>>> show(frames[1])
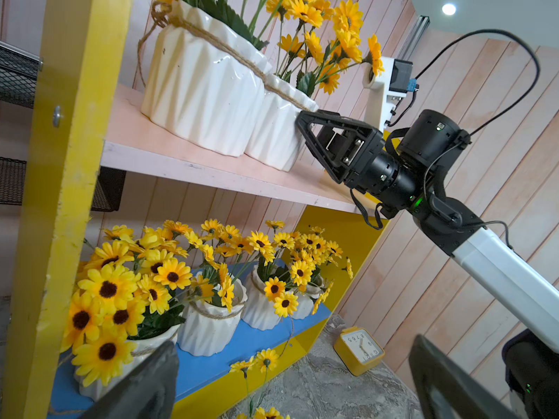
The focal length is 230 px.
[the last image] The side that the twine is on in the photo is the left.
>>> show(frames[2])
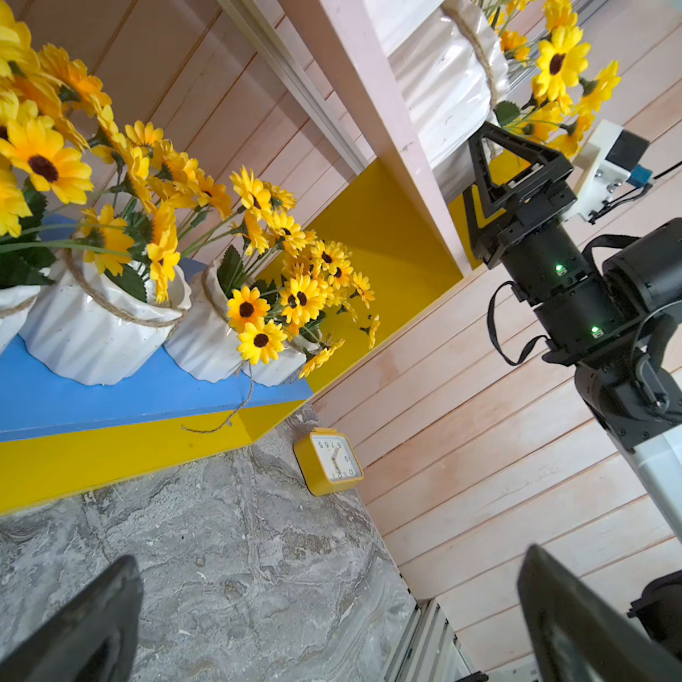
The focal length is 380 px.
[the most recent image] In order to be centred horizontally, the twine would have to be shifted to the left.
